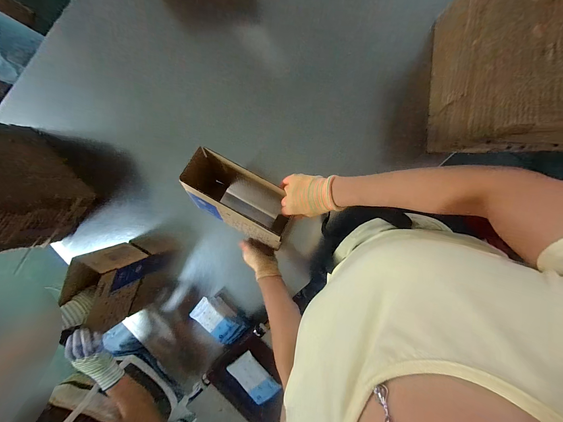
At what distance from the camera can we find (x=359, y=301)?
0.749 feet

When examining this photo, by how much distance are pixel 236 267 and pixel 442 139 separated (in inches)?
24.69

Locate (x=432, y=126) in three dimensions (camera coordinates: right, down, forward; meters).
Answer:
(0.365, -0.205, 0.586)

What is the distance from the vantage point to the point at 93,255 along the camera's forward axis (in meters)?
0.656

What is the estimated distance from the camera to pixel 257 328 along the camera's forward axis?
2.131 feet

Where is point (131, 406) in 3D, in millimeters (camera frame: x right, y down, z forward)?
(-412, 537, 666)

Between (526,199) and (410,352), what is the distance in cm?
20.1

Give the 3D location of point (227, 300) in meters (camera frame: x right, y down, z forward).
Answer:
(-0.165, 0.273, 0.738)

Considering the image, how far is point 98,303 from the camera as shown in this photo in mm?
625

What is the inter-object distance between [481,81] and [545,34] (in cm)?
13.1

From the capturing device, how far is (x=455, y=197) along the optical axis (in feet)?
1.008

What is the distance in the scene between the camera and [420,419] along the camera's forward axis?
144 mm

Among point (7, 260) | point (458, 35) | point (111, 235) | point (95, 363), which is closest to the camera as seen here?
point (458, 35)

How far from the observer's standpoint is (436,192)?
0.325 metres

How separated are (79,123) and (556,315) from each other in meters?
1.261

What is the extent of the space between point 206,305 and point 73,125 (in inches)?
32.89

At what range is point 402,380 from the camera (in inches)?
6.40

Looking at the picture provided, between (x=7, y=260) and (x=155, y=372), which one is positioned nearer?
(x=155, y=372)

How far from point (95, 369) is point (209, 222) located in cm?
45.2

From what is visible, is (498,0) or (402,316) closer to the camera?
(402,316)

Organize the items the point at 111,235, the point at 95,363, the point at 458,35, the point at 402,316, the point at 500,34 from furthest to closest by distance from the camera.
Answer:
the point at 111,235 → the point at 95,363 → the point at 458,35 → the point at 500,34 → the point at 402,316

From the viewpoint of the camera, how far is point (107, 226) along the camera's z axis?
0.787 m

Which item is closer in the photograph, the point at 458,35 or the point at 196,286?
the point at 458,35
